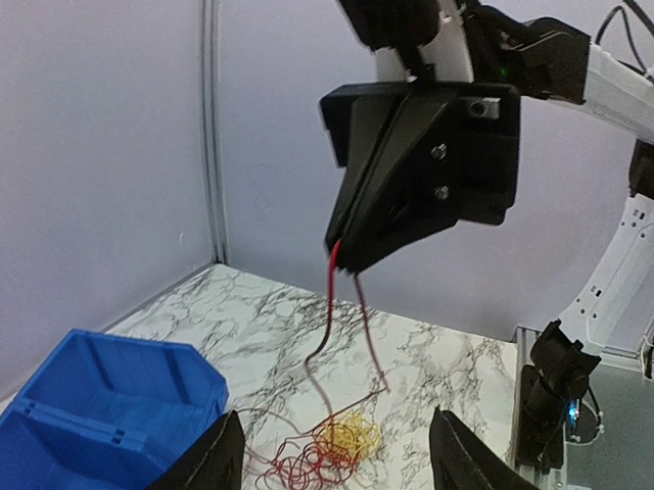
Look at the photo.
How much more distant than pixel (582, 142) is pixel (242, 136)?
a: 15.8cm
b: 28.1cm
b
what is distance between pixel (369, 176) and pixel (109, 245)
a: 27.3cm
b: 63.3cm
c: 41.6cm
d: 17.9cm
b
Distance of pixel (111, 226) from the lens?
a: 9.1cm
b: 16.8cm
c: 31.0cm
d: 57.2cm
d
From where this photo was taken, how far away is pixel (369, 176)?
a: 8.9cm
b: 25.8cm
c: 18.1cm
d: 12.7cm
d
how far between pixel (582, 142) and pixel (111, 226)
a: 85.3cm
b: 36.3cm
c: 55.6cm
a
